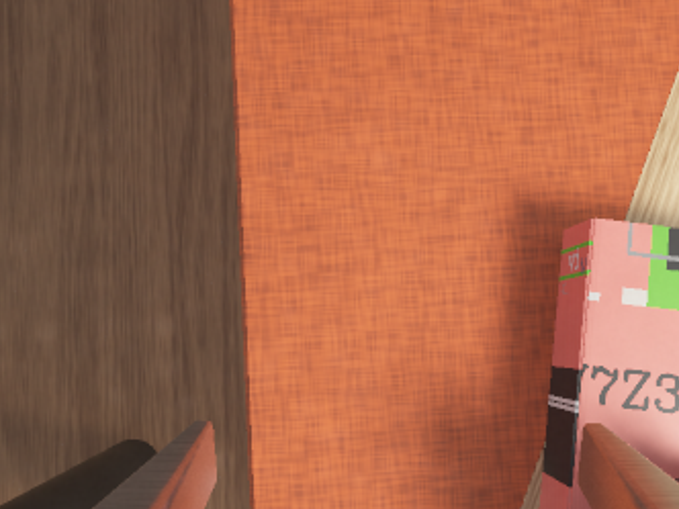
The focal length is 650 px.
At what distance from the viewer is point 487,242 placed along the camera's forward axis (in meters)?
0.277

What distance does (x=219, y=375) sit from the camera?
104.6cm

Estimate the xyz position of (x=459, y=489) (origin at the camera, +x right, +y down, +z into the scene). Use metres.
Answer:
(0.050, 0.098, 0.263)

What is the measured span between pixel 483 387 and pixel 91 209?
0.940m

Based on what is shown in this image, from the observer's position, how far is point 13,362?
1036 millimetres

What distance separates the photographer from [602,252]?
0.813 ft

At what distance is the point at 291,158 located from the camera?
0.915 ft

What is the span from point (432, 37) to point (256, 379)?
0.165 metres

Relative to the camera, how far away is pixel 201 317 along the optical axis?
3.468ft

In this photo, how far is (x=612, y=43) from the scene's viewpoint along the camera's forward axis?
0.955 ft

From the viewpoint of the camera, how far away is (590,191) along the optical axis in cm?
28.2

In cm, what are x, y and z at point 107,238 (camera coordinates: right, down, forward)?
(-37.9, -2.5, 106.9)

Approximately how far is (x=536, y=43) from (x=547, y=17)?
0.013 meters

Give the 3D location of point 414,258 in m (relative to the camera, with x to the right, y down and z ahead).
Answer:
(0.032, 0.002, 0.275)

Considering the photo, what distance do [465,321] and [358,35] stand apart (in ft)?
0.432

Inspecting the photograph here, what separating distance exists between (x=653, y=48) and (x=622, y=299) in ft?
0.400

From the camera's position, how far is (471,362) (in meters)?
0.270
